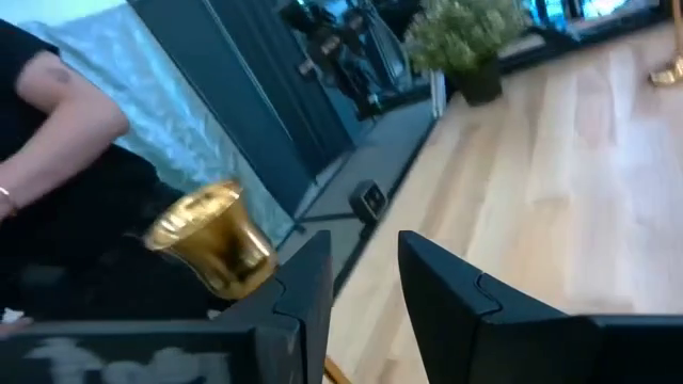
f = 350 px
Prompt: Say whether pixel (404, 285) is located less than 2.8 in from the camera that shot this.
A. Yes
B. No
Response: B.

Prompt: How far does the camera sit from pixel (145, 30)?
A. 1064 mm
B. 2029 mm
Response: B.

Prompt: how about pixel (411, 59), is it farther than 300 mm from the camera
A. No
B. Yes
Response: B.

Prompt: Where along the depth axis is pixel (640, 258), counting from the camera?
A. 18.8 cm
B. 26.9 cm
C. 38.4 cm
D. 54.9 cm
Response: B.

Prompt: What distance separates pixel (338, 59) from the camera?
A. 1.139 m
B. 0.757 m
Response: B.

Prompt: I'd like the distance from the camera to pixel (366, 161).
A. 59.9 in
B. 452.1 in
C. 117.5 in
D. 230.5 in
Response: C.

